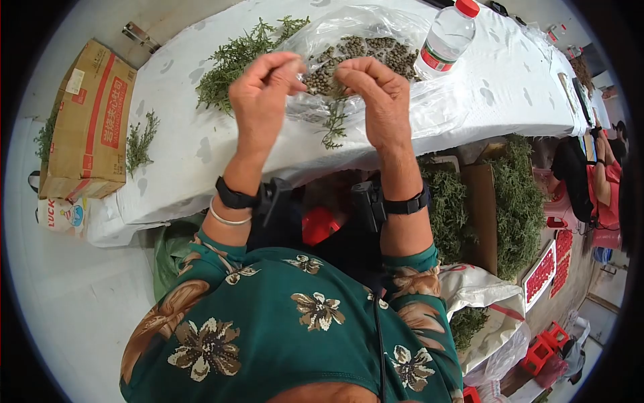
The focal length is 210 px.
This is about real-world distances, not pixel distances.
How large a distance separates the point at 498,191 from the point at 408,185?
581mm

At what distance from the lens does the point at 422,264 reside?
29.1cm

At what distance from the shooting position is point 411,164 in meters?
0.219

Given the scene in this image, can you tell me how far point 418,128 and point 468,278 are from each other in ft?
1.791

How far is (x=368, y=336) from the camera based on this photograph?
19.7 cm

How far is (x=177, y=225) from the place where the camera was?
74.9cm

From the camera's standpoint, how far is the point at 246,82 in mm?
168

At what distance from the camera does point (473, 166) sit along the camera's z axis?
2.094 feet

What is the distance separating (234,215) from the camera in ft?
0.867

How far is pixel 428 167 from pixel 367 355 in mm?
674

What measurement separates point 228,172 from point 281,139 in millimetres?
133

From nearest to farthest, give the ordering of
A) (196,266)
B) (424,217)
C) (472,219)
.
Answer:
(196,266) < (424,217) < (472,219)

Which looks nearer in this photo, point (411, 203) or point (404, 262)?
point (411, 203)

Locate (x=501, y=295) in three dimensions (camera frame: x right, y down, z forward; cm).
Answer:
(57.3, 28.5, 41.1)

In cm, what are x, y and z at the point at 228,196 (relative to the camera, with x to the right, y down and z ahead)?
(-11.7, -1.2, 24.3)

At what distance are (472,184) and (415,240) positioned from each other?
64.5cm

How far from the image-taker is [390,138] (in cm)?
19.8

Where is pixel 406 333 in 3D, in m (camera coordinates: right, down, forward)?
(0.108, 0.160, 0.204)

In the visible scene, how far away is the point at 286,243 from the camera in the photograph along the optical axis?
1.839 feet

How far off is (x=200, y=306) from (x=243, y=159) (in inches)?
6.43

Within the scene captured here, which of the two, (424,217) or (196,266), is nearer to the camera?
(196,266)

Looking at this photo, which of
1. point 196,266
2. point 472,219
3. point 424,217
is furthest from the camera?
point 472,219
